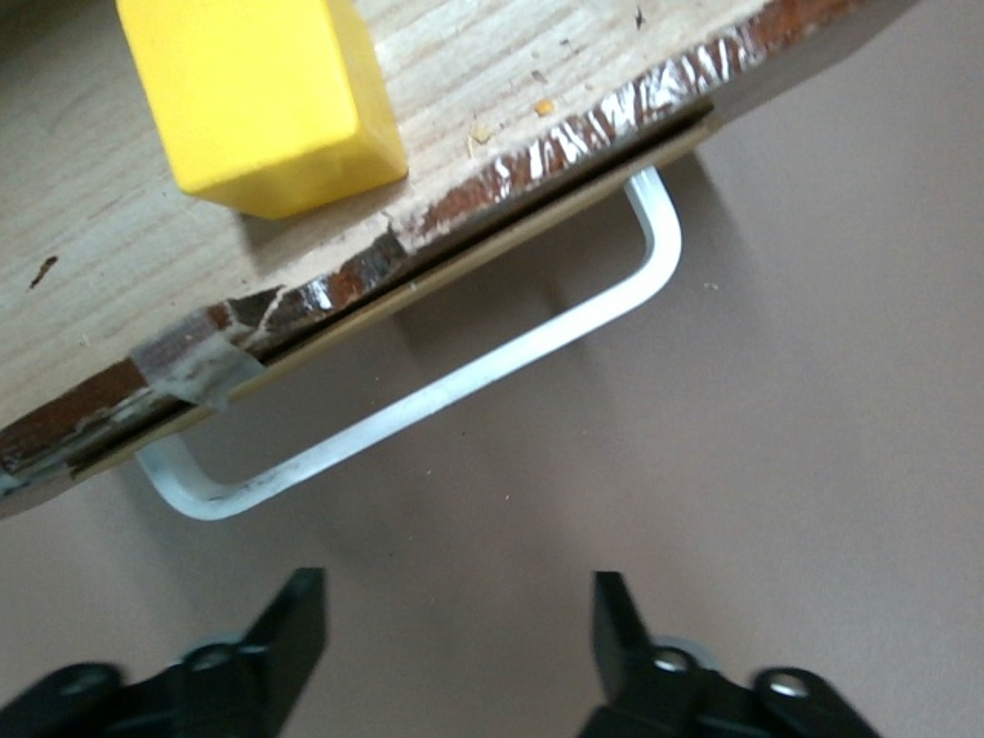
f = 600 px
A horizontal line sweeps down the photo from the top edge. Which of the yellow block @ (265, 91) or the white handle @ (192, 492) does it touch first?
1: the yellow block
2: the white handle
1: the yellow block
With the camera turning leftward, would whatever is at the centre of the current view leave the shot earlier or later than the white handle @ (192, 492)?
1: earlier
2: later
1: earlier
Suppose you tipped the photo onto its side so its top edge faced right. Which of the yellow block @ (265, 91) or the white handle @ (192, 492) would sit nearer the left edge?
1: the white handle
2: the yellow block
1: the white handle
